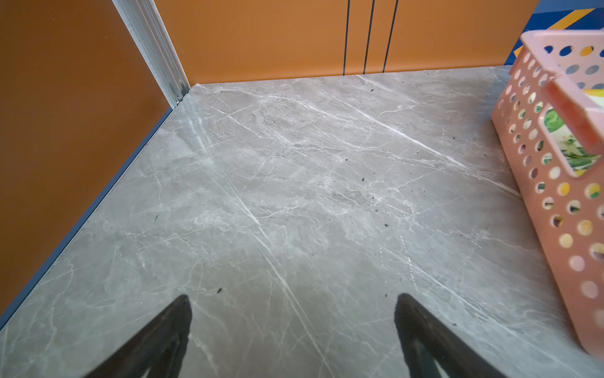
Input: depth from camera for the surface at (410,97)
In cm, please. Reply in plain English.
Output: About 30.9 cm.
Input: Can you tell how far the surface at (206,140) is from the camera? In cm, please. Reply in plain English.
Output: Somewhere near 28.8 cm.
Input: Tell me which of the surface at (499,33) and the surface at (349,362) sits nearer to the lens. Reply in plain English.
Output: the surface at (349,362)
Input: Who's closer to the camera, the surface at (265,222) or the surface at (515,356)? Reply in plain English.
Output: I'd say the surface at (515,356).
